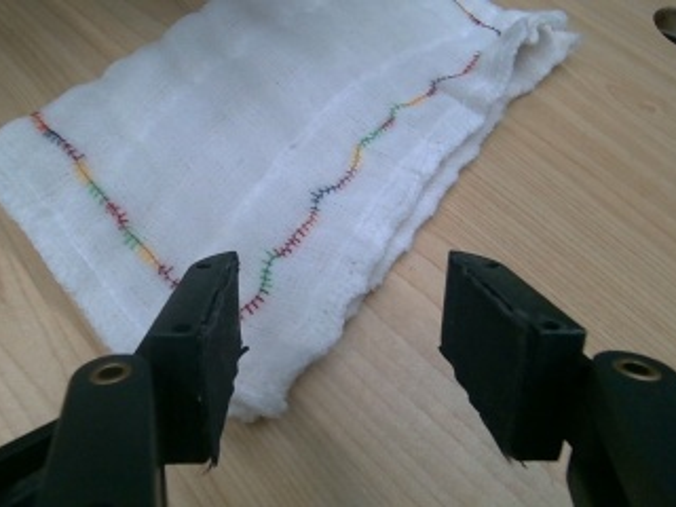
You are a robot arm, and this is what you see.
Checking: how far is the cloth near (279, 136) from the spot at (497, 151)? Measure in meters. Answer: around 0.101 m
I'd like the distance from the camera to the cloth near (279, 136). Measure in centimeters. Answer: around 19.6 cm
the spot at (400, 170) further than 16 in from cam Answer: no
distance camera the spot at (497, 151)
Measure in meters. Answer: around 0.218 m
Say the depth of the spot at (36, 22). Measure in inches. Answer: around 8.0 in
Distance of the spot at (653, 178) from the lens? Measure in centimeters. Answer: around 23.0 cm
